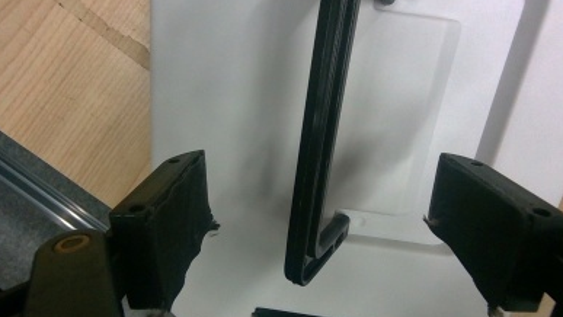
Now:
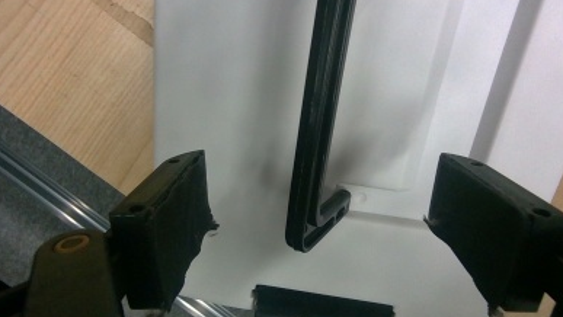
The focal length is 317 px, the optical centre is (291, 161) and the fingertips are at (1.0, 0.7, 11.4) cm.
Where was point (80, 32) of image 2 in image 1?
[77, 56]
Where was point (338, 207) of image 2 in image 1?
[337, 234]
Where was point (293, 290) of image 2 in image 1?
[295, 313]
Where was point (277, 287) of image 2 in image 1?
[278, 310]
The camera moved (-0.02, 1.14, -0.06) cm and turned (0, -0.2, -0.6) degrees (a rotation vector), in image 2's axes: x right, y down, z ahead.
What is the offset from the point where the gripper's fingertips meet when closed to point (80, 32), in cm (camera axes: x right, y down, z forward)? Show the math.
Same point in image 1: (77, 56)
Lens distortion: small
Corrected for the turn = (77, 56) rotated by (0, 0.2, 0.6) degrees = (80, 54)
Disparity in y = 54 - 32 = 22 px
Pixels from centre = 54 - 161 = -107 px
Depth = (focal length · move down - pixels from centre · move ahead) / disparity = (317 · 1.14 - (-107) · (-0.06)) / 22 = (361.38 - 6.42) / 22 = 354.96 / 22 = 16.1 cm
Right of the camera = (x - centre x) · depth / focal length = (80 - 291) · 16.1 / 317 = -10.7 cm
Down from the camera = (y - centre y) · depth / focal length = (32 - 161) · 16.1 / 317 = -6.6 cm
Offset = (right, down, depth) - fingertips = (-10.7, -6.6, 16.1) - (1.0, 0.7, 11.4) = (-11.7, -7.3, 4.7) cm
Is that point where the fingertips would close? no
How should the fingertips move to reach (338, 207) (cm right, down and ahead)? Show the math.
Same point in image 1: (337, 234)
Lens distortion: small
Corrected for the turn = (337, 234) rotated by (0, 0.2, 0.6) degrees = (337, 235)
Disparity in y = 235 - 207 = 28 px
Pixels from centre = 235 - 161 = 74 px
Depth = (focal length · move down - pixels from centre · move ahead) / disparity = (317 · 1.14 - 74 · (-0.06)) / 28 = (361.38 - (-4.44)) / 28 = 365.82 / 28 = 13.1 cm
Right of the camera = (x - centre x) · depth / focal length = (338 - 291) · 13.1 / 317 = 1.9 cm
Down from the camera = (y - centre y) · depth / focal length = (207 - 161) · 13.1 / 317 = 1.9 cm
Offset = (right, down, depth) - fingertips = (1.9, 1.9, 13.1) - (1.0, 0.7, 11.4) = (0.9, 1.2, 1.7) cm
Is that point where the fingertips would close? maybe
